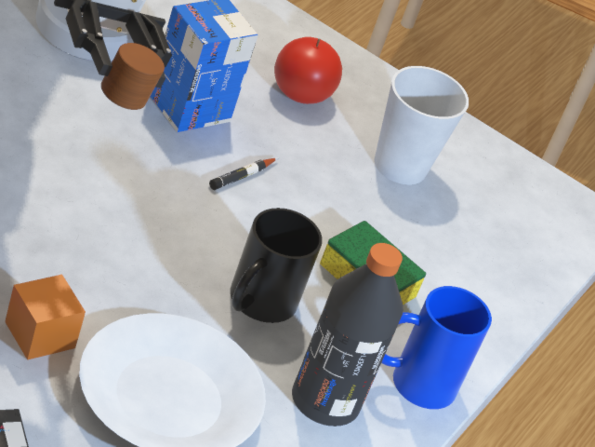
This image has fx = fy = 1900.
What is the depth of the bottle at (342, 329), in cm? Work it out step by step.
Real span: about 6.8 cm
Endpoints: (319, 319), (386, 348)
Apparent span = sqrt((386 - 319)^2 + (348 - 319)^2) = 73 px
Distance from the camera = focal length * real span / apparent span = 1900 * 6.8 / 73 = 177.0 cm
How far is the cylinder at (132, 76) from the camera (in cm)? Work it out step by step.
Real span: about 5.6 cm
Endpoints: (118, 104), (147, 48)
Apparent span = sqrt((147 - 118)^2 + (104 - 48)^2) = 63 px
Distance from the camera = focal length * real span / apparent span = 1900 * 5.6 / 63 = 168.9 cm
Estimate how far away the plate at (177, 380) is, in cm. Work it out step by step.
Real span: about 17.6 cm
Endpoints: (80, 380), (261, 380)
Apparent span = 261 - 80 = 181 px
Distance from the camera = focal length * real span / apparent span = 1900 * 17.6 / 181 = 184.8 cm
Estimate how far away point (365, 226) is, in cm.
198.8
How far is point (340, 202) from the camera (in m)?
2.064
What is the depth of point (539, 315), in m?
2.017
